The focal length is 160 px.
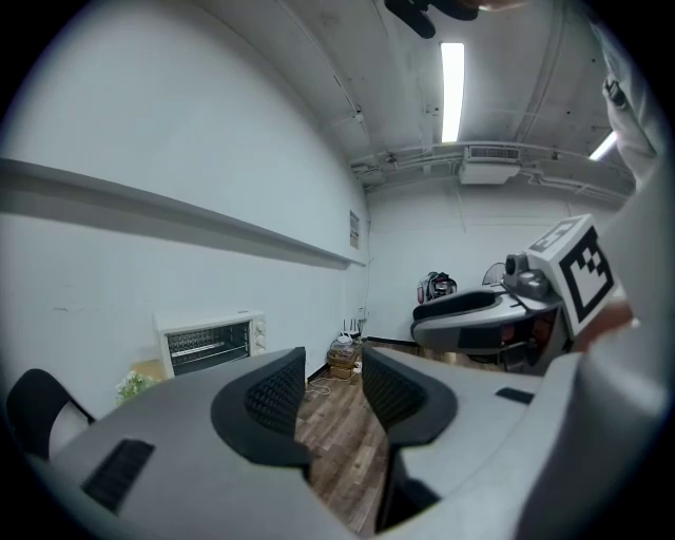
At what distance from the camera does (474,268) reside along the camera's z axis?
2.343 metres

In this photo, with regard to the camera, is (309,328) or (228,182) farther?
(309,328)

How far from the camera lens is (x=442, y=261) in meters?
2.612

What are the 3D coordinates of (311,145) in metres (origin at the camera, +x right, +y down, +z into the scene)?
(-0.296, -1.401, 1.511)

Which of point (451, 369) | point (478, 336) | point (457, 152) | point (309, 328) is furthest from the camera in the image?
point (457, 152)

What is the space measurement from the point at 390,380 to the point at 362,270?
115.63 inches

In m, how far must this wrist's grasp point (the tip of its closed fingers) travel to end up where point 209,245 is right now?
1.065

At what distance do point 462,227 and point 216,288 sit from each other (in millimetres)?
3619

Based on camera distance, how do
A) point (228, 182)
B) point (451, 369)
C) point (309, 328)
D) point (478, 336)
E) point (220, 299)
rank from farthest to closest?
point (309, 328), point (220, 299), point (228, 182), point (478, 336), point (451, 369)

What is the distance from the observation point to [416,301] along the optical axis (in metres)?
2.736

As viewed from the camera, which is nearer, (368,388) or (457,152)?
(368,388)

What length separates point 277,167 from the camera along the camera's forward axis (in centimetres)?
109.4

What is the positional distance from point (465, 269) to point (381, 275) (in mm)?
1578

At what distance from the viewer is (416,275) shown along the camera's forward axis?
2786mm

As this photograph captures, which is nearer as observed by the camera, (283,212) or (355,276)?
(283,212)

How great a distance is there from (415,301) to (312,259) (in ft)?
6.824

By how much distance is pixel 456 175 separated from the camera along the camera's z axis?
8.521ft

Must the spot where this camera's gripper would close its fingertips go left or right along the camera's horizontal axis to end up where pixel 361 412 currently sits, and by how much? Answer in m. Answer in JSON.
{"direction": "right", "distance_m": 0.192}

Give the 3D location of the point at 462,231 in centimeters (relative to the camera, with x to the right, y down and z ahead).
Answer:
(232.4, -71.1, 249.4)

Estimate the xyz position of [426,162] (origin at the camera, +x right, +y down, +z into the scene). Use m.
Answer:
(1.604, -1.934, 2.351)

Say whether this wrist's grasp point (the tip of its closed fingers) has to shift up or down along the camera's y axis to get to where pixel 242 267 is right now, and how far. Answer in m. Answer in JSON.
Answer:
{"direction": "up", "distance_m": 0.068}

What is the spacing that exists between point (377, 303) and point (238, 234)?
8.636 ft

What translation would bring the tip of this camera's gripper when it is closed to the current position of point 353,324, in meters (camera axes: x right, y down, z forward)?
(0.244, 0.823, 2.342)

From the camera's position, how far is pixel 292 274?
58.22 inches

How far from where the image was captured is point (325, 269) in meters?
2.019

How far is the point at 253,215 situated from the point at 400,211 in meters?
2.917

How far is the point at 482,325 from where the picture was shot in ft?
0.297
